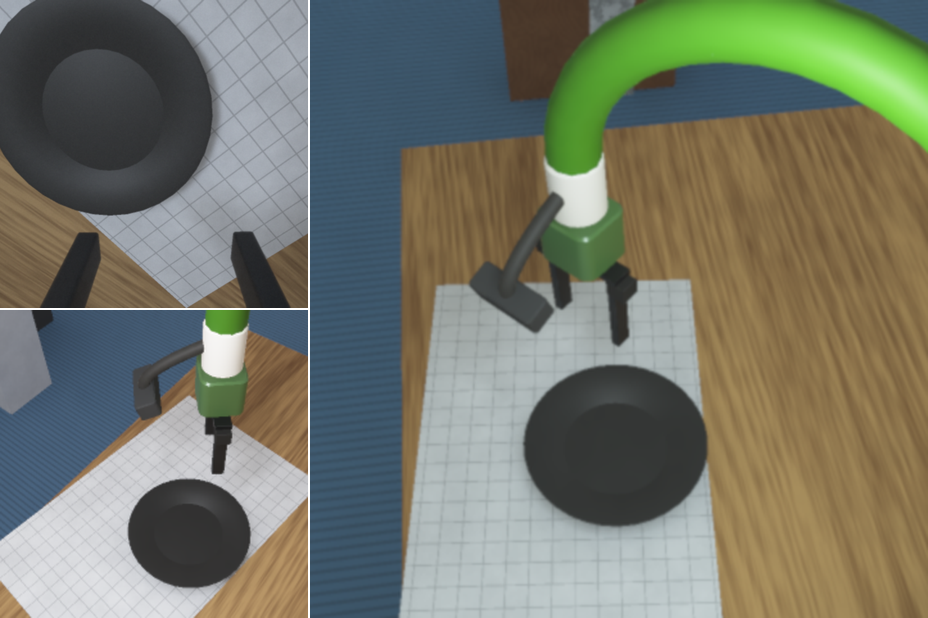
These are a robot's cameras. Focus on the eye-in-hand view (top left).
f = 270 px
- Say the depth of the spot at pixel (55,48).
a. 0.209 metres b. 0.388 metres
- a. 0.209 metres
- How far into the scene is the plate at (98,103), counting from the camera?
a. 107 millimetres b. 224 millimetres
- b. 224 millimetres
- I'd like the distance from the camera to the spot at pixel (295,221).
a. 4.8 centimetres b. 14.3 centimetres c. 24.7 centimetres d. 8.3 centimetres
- c. 24.7 centimetres
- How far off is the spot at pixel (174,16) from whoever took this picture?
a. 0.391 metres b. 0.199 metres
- b. 0.199 metres
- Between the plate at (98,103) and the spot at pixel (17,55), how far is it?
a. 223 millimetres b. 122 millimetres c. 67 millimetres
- c. 67 millimetres
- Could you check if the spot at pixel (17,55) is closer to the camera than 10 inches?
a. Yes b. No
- a. Yes
